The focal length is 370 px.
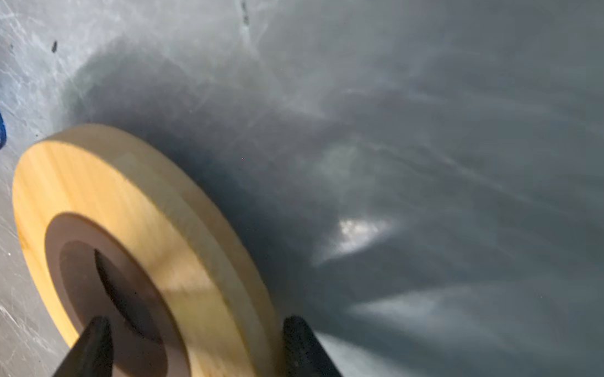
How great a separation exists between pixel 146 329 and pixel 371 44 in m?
0.090

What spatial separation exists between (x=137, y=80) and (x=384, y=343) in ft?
0.287

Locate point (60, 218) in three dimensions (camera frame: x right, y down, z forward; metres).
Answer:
(-0.067, 0.009, 0.093)

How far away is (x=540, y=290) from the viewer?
0.079m

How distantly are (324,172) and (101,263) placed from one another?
0.227 ft

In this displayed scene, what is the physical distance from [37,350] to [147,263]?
0.837 ft

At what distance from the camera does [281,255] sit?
102 mm

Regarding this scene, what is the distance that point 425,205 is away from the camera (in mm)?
80

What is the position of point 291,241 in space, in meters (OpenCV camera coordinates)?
(-0.004, 0.012, 0.098)

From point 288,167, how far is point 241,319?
3.2 cm

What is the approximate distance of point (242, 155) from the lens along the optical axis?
0.092m

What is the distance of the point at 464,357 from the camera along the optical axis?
9.3 cm

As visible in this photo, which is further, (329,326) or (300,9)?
(329,326)

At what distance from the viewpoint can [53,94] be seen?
11.4 centimetres

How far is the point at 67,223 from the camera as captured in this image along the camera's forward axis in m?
0.092

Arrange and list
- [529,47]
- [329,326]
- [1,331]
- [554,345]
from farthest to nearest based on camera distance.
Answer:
[1,331] > [329,326] > [554,345] > [529,47]

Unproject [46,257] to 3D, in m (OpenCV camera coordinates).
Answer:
(-0.081, 0.022, 0.107)

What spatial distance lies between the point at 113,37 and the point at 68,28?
0.021 metres

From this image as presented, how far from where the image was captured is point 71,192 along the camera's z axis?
8.5cm

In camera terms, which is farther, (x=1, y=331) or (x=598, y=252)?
(x=1, y=331)

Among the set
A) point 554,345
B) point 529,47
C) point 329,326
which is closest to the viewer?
point 529,47

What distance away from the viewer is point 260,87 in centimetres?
8.1

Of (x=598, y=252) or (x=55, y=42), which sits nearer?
(x=598, y=252)
